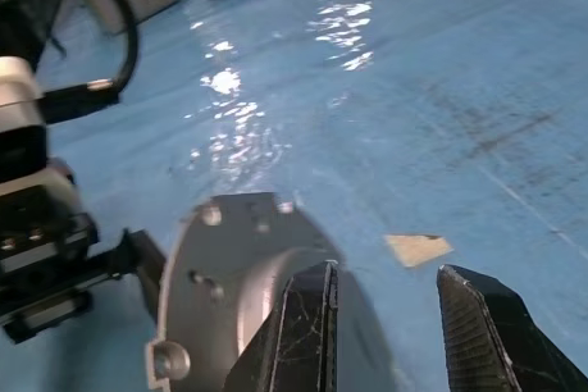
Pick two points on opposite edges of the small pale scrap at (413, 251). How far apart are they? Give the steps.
Physical size ≈ 2.8 cm
Opposite edges: (393, 251), (450, 251)
Size in the image = 450 - 393 = 57 px
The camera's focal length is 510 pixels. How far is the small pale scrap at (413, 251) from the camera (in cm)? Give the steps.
Depth = focal length × physical size / size in the image = 510 × 2.8 / 57 = 25.1 cm
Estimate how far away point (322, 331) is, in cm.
7.4
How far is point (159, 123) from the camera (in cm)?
43.8
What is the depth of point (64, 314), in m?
0.21
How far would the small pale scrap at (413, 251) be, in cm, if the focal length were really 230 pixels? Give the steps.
Depth = focal length × physical size / size in the image = 230 × 2.8 / 57 = 11.3 cm
